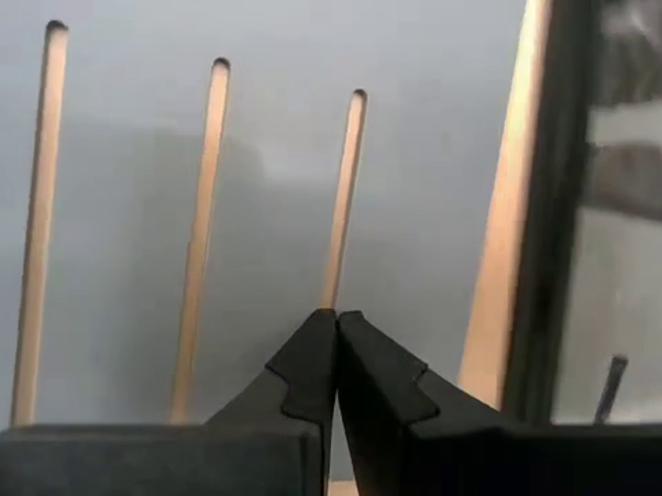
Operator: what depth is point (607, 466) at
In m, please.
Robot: I'd say 0.037 metres.
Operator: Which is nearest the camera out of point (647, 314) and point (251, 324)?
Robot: The nearer one is point (251, 324).
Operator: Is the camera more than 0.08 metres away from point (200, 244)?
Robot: yes
